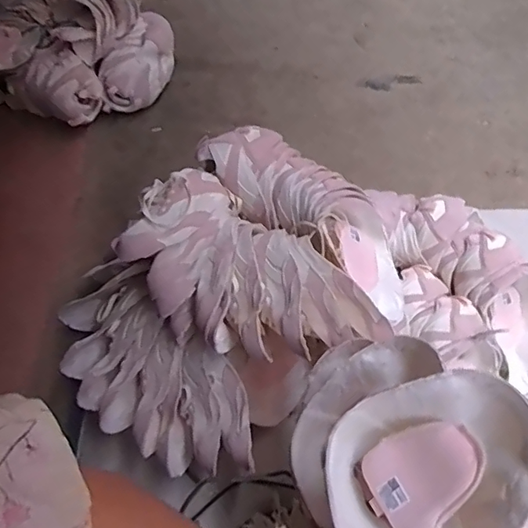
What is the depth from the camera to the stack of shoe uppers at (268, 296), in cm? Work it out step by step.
Edge pixels: (152, 184), (313, 362)
Physical size parallel to the image plane ≈ 37.0 cm
Size in pixels = √((313 - 152)² + (362 - 184)²) = 240 px
Focal length ≈ 480 px
Distance from the camera = focal length × physical size / size in pixels = 480 × 37.0 / 240 = 74.0 cm
